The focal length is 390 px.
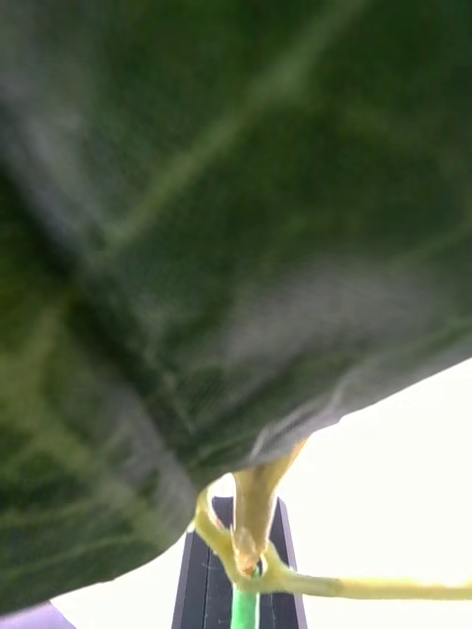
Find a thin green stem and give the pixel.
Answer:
(243,603)

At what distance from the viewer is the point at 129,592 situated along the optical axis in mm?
406

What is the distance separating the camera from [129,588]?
40.7 cm

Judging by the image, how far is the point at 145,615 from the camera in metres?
0.393

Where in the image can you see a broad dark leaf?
(197, 246)
